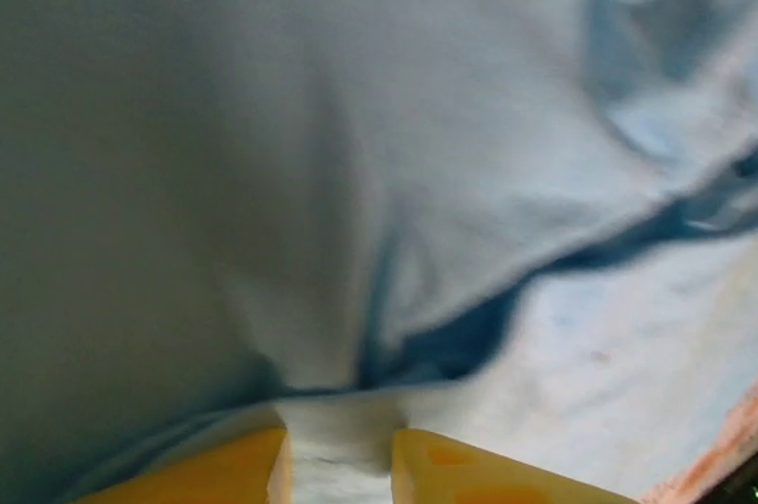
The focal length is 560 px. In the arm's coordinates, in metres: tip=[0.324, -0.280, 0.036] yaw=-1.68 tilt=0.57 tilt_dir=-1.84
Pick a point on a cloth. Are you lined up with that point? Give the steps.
Cloth: pixel (209, 162)
Going straight down, the gripper lands at: (332, 440)
Offset right in the image ~ -0.013 m
Offset up in the image ~ 0.052 m
Image right, in the arm's axes = (cos(yaw), sin(yaw)) = (cos(-1.68), sin(-1.68)) = (-0.109, -0.994)
Image up, in the arm's axes = (-sin(yaw), cos(yaw)) = (0.994, -0.109)
Move = offset right * image right + offset up * image up = -0.013 * (-0.109, -0.994) + 0.052 * (0.994, -0.109) = (0.053, 0.007) m
New position = tip + move = (0.324, -0.280) + (0.053, 0.007) = (0.377, -0.273) m
Length of the move = sqrt(0.053**2 + 0.007**2) = 0.053 m
Lined up (within 0.02 m)? 0.053 >= 0.02, so no
